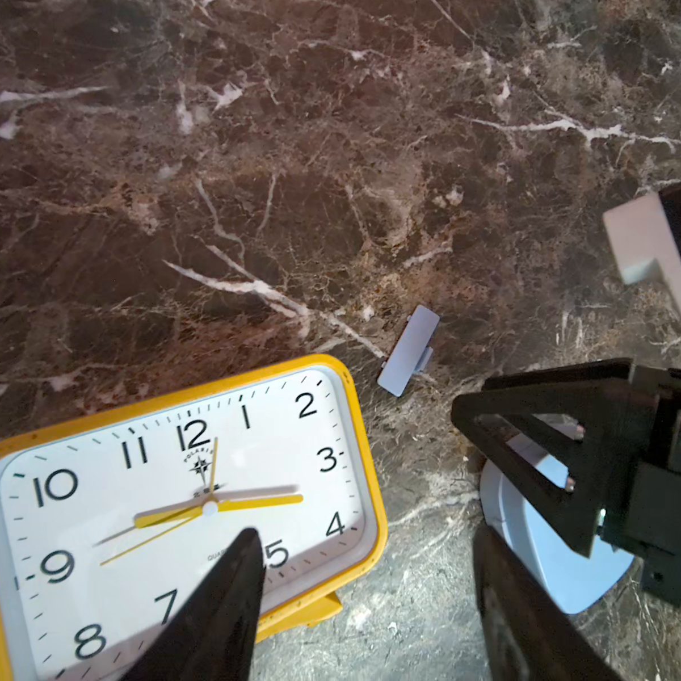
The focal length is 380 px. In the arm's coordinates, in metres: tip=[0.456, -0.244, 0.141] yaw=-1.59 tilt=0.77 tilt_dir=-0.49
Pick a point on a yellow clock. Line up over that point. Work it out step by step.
Yellow clock: pixel (104, 507)
Where the gripper would land: (285, 485)
Gap right in the picture ≈ -0.071 m
Gap up in the picture ≈ -0.002 m
Picture right, in the arm's axes = (cos(yaw), sin(yaw)) = (cos(-1.59), sin(-1.59)) = (-0.019, -1.000)
Picture up, in the arm's axes = (-sin(yaw), cos(yaw)) = (1.000, -0.019)
Move = gap right · picture right + gap up · picture up = -0.071 · (-0.019, -1.000) + (-0.002) · (1.000, -0.019) = (-0.001, 0.071) m
Target = tip + move = (0.456, -0.244) + (-0.001, 0.071) = (0.455, -0.173) m
Length of the move = √((-0.001)² + 0.071²) = 0.071 m
Lined up before the move (within 0.02 m)? 0.071 ≥ 0.02, so no
